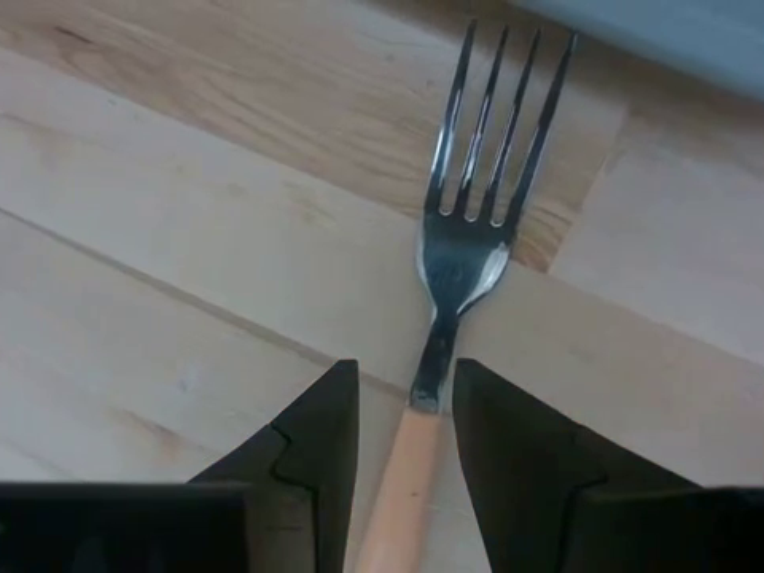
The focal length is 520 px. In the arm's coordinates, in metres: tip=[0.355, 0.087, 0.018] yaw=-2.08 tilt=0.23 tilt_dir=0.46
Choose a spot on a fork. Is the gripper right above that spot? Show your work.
Fork: pixel (459, 239)
Spot straight below the gripper: (418, 333)
Error right in the picture ≈ 0.010 m
Error up in the picture ≈ 0.025 m
Picture right, in the arm's axes = (cos(yaw), sin(yaw)) = (cos(-2.08), sin(-2.08)) = (-0.487, -0.873)
Picture up, in the arm's axes = (-sin(yaw), cos(yaw)) = (0.873, -0.487)
Move = error right × picture right + error up × picture up = 0.010 × (-0.487, -0.873) + 0.025 × (0.873, -0.487) = (0.017, -0.021) m
Goal = tip + move = (0.355, 0.087) + (0.017, -0.021) = (0.372, 0.066) m
Length of the move = √(0.017² + (-0.021)²) = 0.027 m
Lined up (within 0.02 m)? 0.027 ≥ 0.02, so no
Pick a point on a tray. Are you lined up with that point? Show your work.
Tray: pixel (737, 46)
Spot straight below the gripper: (418, 333)
Error right in the picture ≈ 0.058 m
Error up in the picture ≈ 0.064 m
Picture right, in the arm's axes = (cos(yaw), sin(yaw)) = (cos(-2.08), sin(-2.08)) = (-0.487, -0.873)
Picture up, in the arm's axes = (-sin(yaw), cos(yaw)) = (0.873, -0.487)
Move = error right × picture right + error up × picture up = 0.058 × (-0.487, -0.873) + 0.064 × (0.873, -0.487) = (0.028, -0.082) m
Goal = tip + move = (0.355, 0.087) + (0.028, -0.082) = (0.383, 0.005) m
Length of the move = √(0.028² + (-0.082)²) = 0.087 m
Lined up (within 0.02 m)? 0.087 ≥ 0.02, so no
